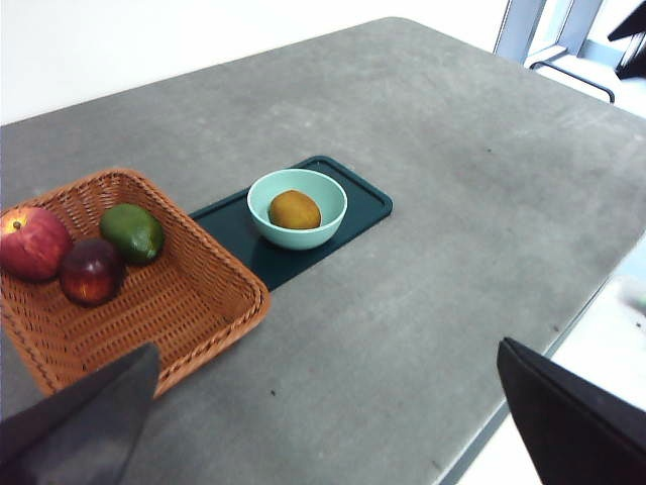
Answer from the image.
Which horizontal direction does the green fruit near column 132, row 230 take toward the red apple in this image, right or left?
Left.
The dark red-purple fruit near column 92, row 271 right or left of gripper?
Left.
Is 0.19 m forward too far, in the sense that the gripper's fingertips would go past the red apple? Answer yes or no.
No.
